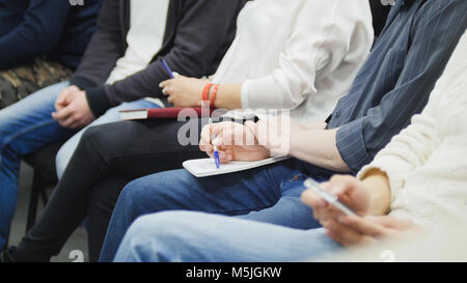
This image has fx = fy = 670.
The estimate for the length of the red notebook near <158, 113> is 0.7 feet.
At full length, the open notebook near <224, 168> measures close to 0.7 feet.
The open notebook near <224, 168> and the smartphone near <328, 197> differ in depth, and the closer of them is the smartphone.
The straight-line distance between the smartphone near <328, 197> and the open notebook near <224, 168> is 1.2 feet.
